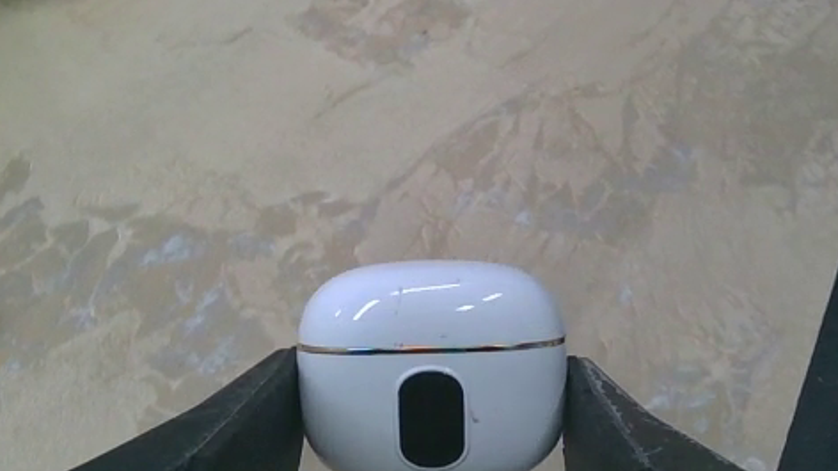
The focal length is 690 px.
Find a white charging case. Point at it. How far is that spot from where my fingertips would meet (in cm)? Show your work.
Where the fingertips would meet: at (432, 383), depth ≈ 14.8 cm
White charging case: at (430, 359), depth ≈ 12.8 cm
Ahead = object depth - fingertip depth = 12.8 - 14.8 = -2.0 cm
Right of the fingertips ≈ 0.1 cm
Down from the fingertips ≈ -0.8 cm
Straight-line distance = sqrt(ahead^2 + right^2 + down^2) = sqrt((-2.0)^2 + 0.1^2 + (-0.8)^2) = 2.2 cm
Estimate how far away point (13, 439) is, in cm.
23.1
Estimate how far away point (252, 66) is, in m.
0.35
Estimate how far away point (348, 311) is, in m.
0.13
